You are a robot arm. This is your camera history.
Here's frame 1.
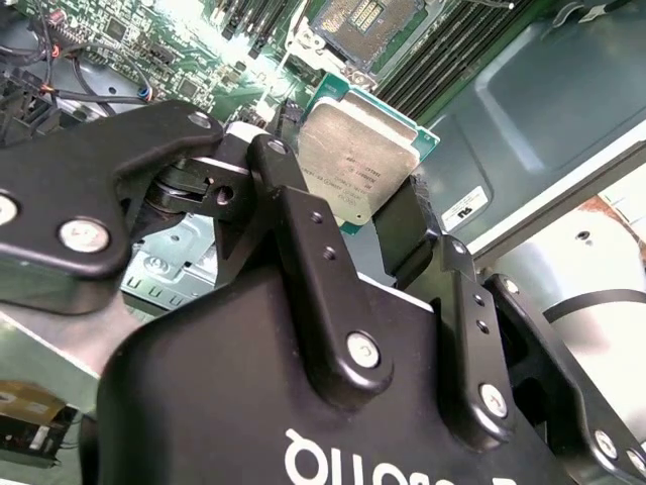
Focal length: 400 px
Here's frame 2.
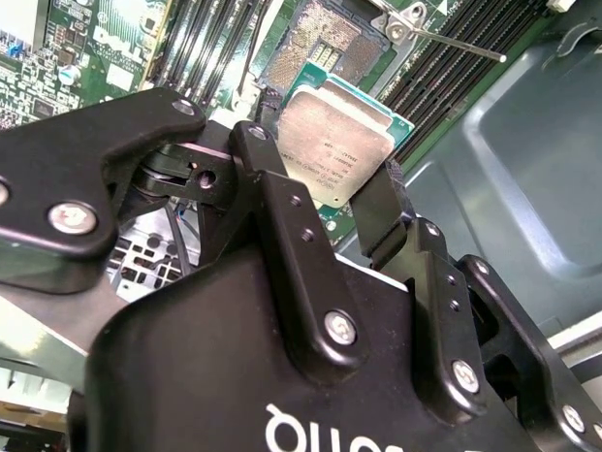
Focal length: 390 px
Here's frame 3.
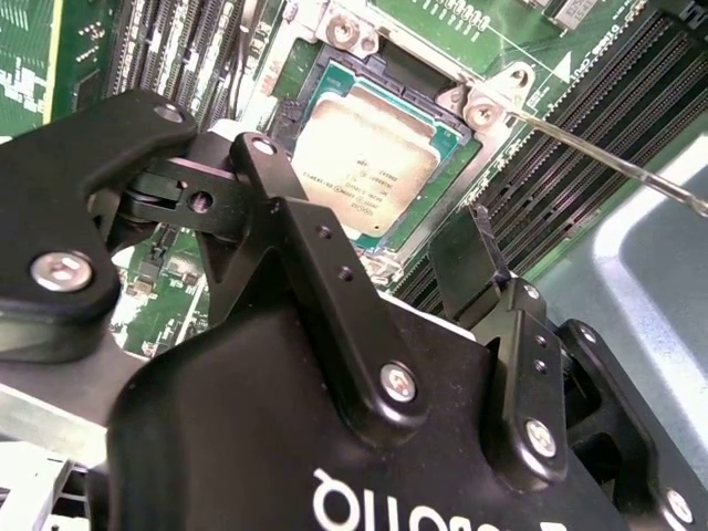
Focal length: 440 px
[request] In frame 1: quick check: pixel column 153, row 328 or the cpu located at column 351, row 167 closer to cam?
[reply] pixel column 153, row 328
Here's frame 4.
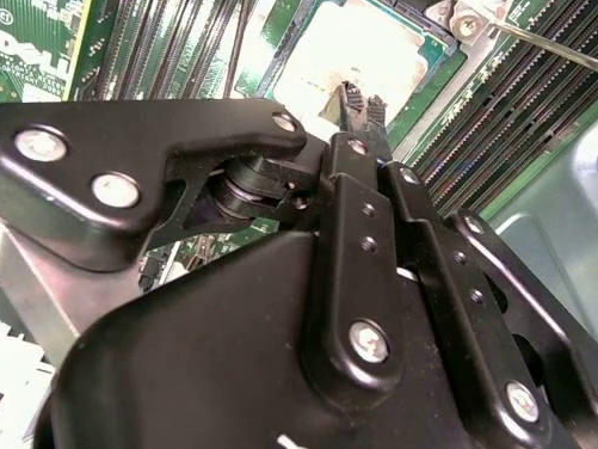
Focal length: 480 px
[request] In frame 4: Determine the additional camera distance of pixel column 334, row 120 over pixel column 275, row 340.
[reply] 8.7 centimeters
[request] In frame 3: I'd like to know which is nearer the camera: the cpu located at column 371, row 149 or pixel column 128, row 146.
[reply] pixel column 128, row 146
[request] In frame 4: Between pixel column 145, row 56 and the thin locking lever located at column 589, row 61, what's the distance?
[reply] 13.5 centimeters
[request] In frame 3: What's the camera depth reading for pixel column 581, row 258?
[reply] 16.4 centimeters
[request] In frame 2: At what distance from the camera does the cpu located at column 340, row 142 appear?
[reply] 14.3 centimeters
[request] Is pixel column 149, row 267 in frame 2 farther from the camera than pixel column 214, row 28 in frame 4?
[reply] yep
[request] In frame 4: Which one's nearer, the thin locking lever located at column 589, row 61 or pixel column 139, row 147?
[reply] pixel column 139, row 147
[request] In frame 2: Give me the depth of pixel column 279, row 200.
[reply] 8.7 centimeters
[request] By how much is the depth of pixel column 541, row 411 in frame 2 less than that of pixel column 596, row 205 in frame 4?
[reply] 7.4 centimeters
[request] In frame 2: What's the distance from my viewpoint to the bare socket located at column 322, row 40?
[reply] 19.9 centimeters
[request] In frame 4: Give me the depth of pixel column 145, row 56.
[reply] 16.3 centimeters
